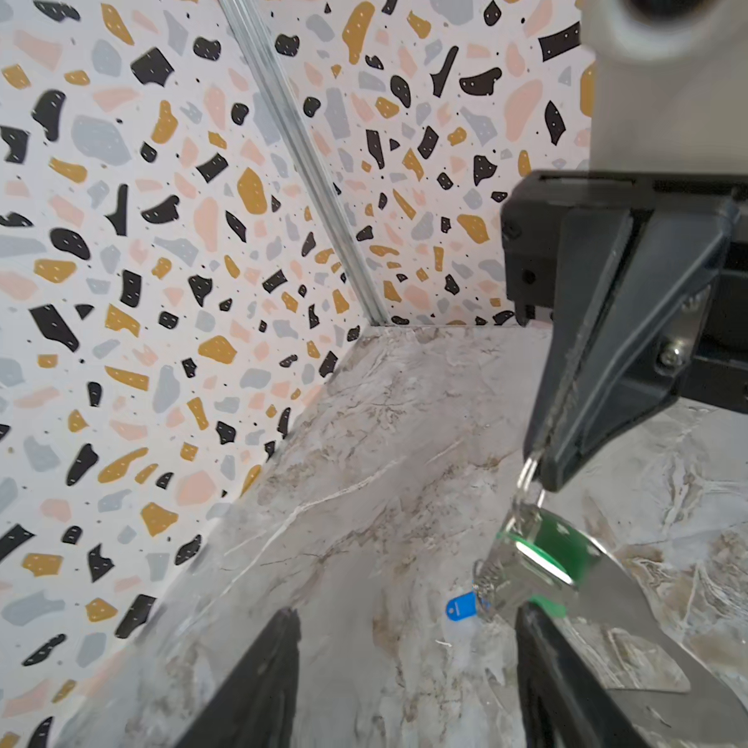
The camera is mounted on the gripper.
1. Compute the lateral displacement of the blue tag from the center of the fingertips. Give it in mm.
63 to the right
